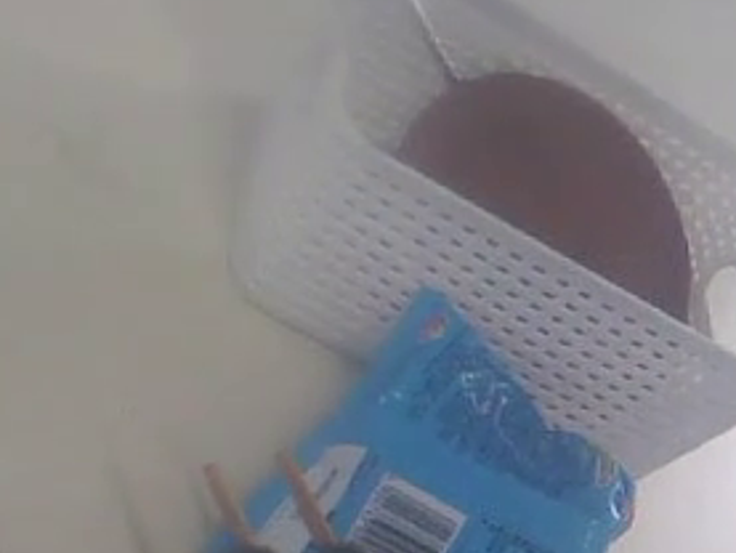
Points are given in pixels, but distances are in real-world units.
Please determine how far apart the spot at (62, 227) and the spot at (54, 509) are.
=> approx. 116 millimetres
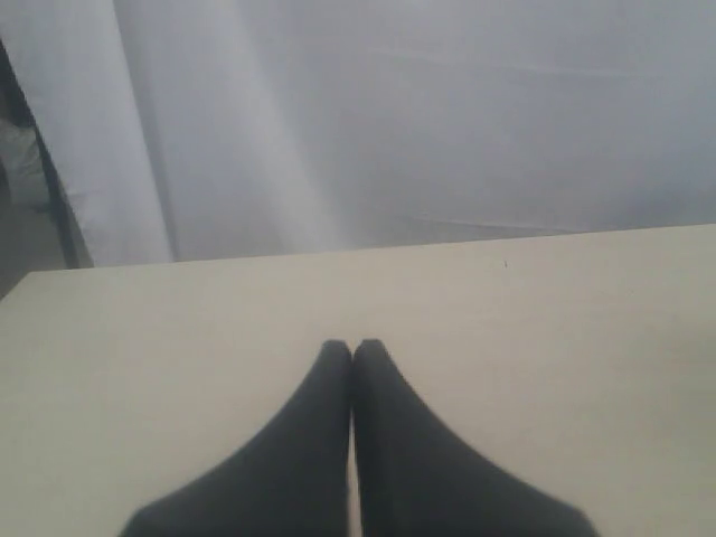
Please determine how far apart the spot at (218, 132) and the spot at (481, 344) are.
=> approx. 548 millimetres
